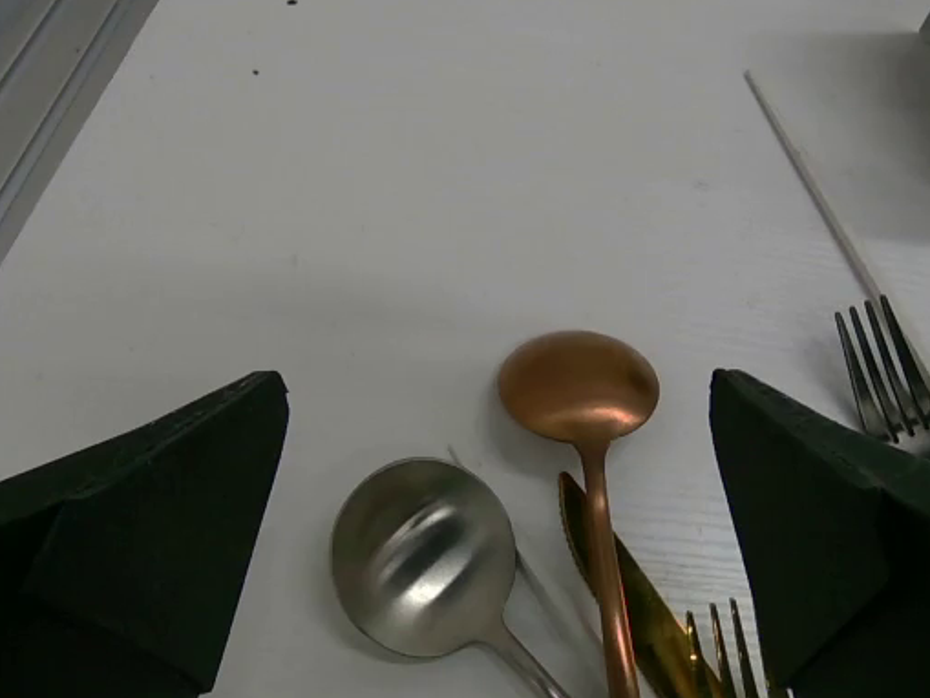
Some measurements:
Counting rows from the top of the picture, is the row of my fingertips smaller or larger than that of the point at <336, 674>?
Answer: smaller
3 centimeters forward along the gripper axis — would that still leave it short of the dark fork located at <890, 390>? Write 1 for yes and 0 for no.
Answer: 1
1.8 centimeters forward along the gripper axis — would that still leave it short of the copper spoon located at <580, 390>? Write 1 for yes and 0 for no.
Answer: 1
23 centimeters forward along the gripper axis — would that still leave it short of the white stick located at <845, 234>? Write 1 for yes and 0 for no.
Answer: 0
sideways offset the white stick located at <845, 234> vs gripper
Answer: 12.4 centimeters right
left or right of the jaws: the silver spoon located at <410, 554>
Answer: left
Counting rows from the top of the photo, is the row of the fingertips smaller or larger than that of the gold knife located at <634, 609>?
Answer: smaller
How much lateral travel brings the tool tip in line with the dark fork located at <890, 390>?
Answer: 12.4 centimeters right
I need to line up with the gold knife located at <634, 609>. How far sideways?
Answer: 3.6 centimeters right
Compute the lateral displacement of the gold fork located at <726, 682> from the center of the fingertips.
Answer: 5.9 centimeters right
